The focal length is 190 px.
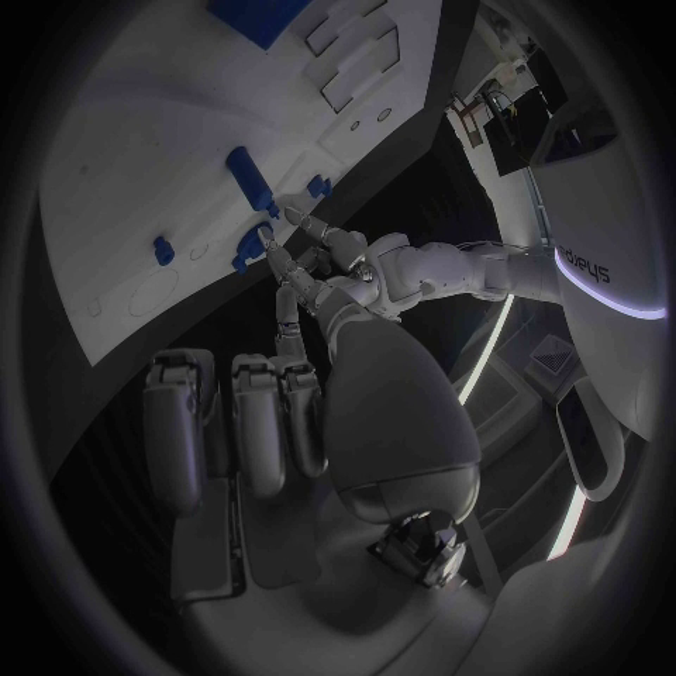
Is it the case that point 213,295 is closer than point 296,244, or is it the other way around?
point 213,295

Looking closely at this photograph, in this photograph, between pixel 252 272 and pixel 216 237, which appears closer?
pixel 216 237

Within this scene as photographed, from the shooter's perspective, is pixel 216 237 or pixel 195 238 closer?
pixel 195 238

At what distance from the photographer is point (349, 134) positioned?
182 mm

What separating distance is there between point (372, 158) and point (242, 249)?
0.30m

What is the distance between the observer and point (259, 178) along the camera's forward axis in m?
0.10

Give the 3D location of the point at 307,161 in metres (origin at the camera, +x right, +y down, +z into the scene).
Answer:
(-0.030, -0.167, 0.186)

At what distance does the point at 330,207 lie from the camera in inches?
16.84

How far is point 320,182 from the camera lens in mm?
226

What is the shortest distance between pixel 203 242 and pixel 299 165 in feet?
0.42

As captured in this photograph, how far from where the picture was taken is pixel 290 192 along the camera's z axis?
22.3 centimetres

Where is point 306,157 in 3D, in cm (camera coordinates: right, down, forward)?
(-3.1, -16.5, 17.8)

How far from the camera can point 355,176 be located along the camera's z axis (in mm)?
359

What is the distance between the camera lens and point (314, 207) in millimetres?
357

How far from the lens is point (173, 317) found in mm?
233

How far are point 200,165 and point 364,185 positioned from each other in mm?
479

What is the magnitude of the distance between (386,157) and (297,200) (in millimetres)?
274

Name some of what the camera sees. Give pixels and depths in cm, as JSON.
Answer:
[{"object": "gear", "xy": [252, 242], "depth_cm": 24.3}]
